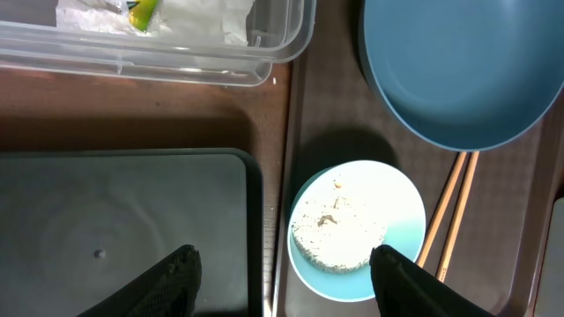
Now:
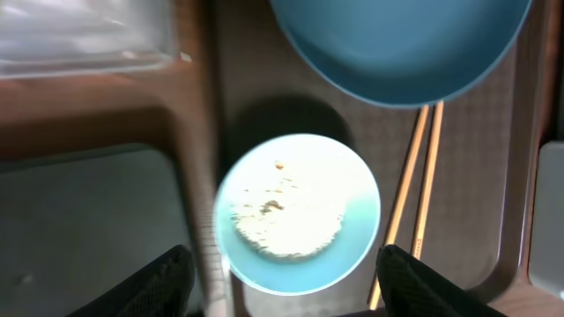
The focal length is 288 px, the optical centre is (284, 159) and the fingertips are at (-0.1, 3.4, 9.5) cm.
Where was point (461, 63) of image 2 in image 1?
[502, 121]
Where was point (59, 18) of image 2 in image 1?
[186, 38]
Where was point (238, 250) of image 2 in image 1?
[296, 255]
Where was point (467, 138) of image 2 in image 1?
[494, 183]
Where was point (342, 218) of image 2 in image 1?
[383, 239]
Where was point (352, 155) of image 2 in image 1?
[405, 181]
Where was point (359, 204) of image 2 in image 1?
[400, 226]
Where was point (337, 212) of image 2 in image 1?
[380, 233]
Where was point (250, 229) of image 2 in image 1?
[306, 237]
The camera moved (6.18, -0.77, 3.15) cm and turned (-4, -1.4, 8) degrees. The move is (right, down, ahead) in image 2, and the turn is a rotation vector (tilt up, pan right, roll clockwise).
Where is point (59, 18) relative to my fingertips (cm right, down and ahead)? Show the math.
In image 1: (186, 38)
Lens distortion: small
Corrected for the turn = (186, 38) rotated by (4, 1.4, -8) degrees = (173, 30)
Disparity in x = 173 − 59 = 114 px
Pixels from centre = 173 − 284 = -111 px
Depth = (focal length × move right − pixels from centre × move ahead) / disparity = (288 × 6.18 − (-111) × 3.15) / 114 = (1779.84 − (-349.65)) / 114 = 2129.49 / 114 = 18.7 cm
Right of the camera ≈ -14.8 cm
Down from the camera ≈ -9.3 cm
From the fingertips = (right, down, depth) − fingertips = (-14.8, -9.3, 18.7) − (-0.1, 3.4, 9.5) = (-14.7, -12.7, 9.2) cm
If I closed now, would that point be between the fingertips? no
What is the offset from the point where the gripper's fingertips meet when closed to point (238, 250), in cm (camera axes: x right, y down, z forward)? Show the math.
In image 1: (296, 255)
Lens distortion: small
Corrected for the turn = (296, 255) rotated by (4, 1.4, -8) degrees = (314, 230)
Disparity in x = 314 − 238 = 76 px
Pixels from centre = 314 − 284 = 30 px
Depth = (focal length × move right − pixels from centre × move ahead) / disparity = (288 × 6.18 − 30 × 3.15) / 76 = (1779.84 − 94.5) / 76 = 1685.34 / 76 = 22.2 cm
Right of the camera = (x − centre x) × depth / focal length = (238 − 284) × 22.2 / 288 = -3.5 cm
Down from the camera = (y − centre y) × depth / focal length = (250 − 159) × 22.2 / 288 = 7.0 cm
From the fingertips = (right, down, depth) − fingertips = (-3.5, 7.0, 22.2) − (-0.1, 3.4, 9.5) = (-3.4, 3.6, 12.7) cm
If I closed now, would that point be between the fingertips? no
